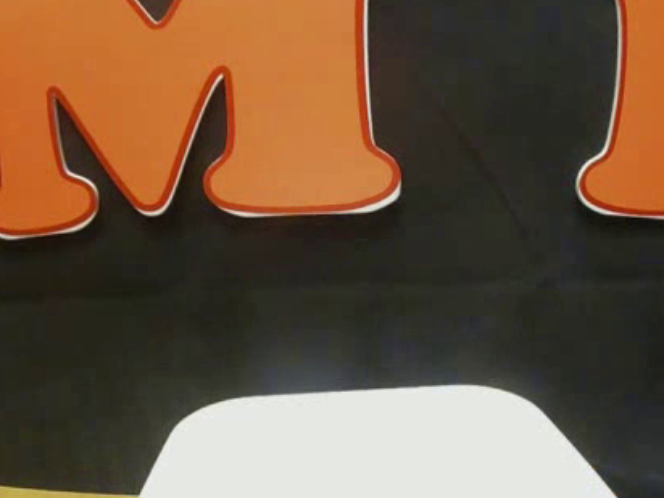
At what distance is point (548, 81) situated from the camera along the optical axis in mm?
360

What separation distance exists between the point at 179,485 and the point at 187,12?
1.113 feet

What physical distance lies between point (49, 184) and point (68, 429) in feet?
1.03

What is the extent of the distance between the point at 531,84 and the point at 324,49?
15.7cm

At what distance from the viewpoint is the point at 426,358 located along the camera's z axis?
0.46 metres

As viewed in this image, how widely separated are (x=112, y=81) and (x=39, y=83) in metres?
0.06

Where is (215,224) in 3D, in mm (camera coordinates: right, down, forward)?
(-89, -23, 392)

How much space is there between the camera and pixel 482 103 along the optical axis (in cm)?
36.6

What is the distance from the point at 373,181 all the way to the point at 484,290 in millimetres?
149

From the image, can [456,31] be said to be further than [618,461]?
No

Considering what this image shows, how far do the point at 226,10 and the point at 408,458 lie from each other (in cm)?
34.2

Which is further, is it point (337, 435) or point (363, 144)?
point (363, 144)

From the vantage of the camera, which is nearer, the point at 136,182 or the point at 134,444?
the point at 136,182

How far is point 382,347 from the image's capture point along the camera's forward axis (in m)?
0.45

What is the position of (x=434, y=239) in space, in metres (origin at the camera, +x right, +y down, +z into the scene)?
(0.081, -0.010, 0.408)

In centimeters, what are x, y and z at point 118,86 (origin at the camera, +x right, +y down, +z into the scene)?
(-15.2, -14.1, 33.9)

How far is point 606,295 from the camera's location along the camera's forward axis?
43.8cm

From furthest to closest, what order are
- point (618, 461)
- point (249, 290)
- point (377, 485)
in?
point (618, 461), point (249, 290), point (377, 485)

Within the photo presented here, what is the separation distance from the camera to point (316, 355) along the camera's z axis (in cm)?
44.9

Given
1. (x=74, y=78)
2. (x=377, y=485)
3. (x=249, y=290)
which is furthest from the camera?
(x=249, y=290)

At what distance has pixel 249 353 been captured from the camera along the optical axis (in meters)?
0.45

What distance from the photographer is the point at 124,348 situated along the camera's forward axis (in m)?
0.44

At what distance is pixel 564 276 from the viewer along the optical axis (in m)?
0.43
